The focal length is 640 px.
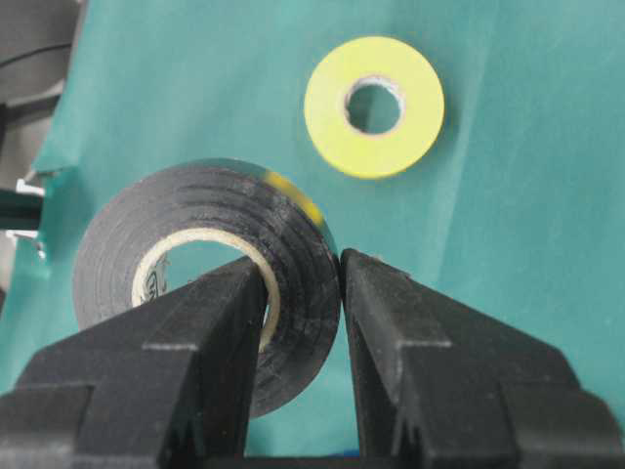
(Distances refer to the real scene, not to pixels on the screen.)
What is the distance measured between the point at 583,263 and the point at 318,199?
5.81 inches

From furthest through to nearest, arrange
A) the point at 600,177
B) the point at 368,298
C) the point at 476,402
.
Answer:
the point at 600,177
the point at 368,298
the point at 476,402

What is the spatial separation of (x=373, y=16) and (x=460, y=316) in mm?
272

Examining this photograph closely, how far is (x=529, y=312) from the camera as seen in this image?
1.132 feet

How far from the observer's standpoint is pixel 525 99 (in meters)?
0.339

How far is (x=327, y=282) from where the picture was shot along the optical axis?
0.144m

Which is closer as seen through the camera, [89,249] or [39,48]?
[89,249]

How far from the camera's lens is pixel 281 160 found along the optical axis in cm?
34.4

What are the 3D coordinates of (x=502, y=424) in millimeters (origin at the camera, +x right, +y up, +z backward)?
(24, -22, -78)

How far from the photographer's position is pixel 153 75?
34.4 centimetres

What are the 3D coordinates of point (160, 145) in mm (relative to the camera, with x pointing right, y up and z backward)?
(-81, 55, -346)

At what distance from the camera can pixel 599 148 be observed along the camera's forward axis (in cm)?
33.9

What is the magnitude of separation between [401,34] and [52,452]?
0.306 meters

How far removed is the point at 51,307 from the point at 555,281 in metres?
0.278

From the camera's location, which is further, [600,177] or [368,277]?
[600,177]

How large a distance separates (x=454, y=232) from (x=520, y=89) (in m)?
0.084

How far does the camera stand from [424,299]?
0.110 meters

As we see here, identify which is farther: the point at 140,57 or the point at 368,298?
the point at 140,57

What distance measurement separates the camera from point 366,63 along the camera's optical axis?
320 mm

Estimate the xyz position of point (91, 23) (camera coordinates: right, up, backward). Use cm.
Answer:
(-11.8, 12.0, -34.4)

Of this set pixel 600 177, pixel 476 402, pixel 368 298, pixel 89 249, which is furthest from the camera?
pixel 600 177

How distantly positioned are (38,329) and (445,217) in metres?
0.234

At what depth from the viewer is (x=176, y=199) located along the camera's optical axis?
141mm
